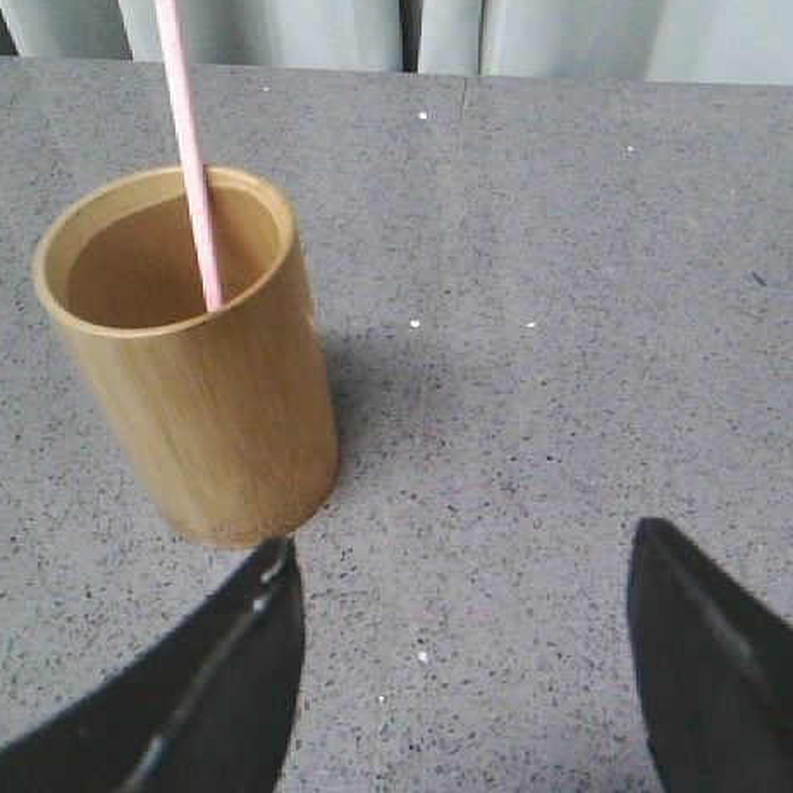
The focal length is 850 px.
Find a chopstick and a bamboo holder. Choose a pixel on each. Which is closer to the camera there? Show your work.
Chopstick: at (186, 131), depth ≈ 28.2 cm
Bamboo holder: at (198, 372), depth ≈ 25.5 cm
Comparison: 25.5 < 28.2
Closer: bamboo holder
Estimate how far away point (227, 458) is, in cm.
28.8
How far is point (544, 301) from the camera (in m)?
0.43
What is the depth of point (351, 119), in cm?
54.0
